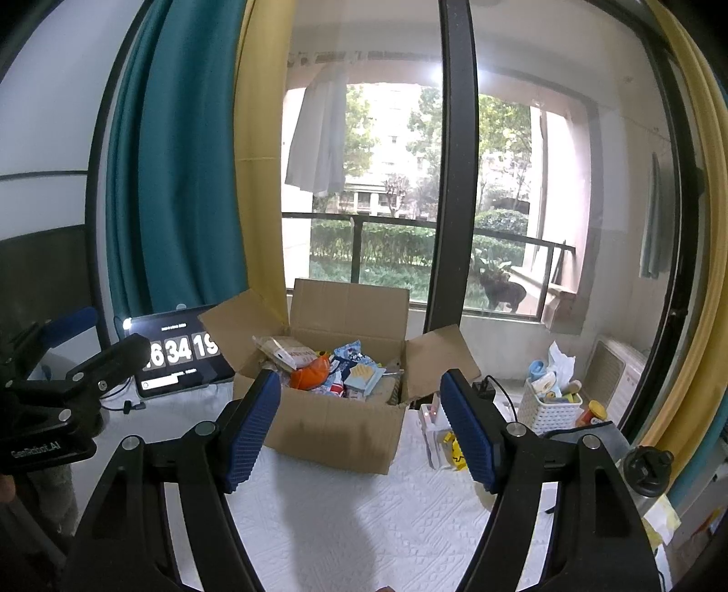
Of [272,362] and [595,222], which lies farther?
[595,222]

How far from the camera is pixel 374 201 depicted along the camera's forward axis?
1.884 meters

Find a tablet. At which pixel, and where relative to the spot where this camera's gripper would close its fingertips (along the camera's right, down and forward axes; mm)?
(179, 355), offset (-398, 91, 388)

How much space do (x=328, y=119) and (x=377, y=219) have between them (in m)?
0.855

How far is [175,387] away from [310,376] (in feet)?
1.115

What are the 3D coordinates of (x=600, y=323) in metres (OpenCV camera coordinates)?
(1.871, 0.200, 1.580)

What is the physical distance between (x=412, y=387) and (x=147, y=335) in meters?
0.555

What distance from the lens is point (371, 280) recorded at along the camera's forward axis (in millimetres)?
2071

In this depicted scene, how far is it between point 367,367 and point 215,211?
42.2 cm

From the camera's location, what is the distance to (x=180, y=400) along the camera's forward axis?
474mm

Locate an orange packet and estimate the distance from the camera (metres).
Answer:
[314, 370], 0.432 metres

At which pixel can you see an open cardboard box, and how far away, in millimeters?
[332, 429], 376 millimeters

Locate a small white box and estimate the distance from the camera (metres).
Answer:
(439, 438), 0.443 metres

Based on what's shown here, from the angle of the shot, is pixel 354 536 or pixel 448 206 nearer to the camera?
pixel 354 536

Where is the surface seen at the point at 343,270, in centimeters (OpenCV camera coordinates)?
(-12.1, -20.3, 209.3)

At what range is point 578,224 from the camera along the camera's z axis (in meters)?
1.507

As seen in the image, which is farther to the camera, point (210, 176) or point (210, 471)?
point (210, 176)

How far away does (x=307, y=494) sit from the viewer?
13.16 inches

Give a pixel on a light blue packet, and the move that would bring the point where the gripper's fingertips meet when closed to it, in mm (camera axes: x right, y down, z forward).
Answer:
(364, 375), offset (6, 98, 345)

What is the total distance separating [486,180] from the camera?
171.7 cm

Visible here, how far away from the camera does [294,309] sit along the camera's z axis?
2.076 ft

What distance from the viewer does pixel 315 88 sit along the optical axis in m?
1.206
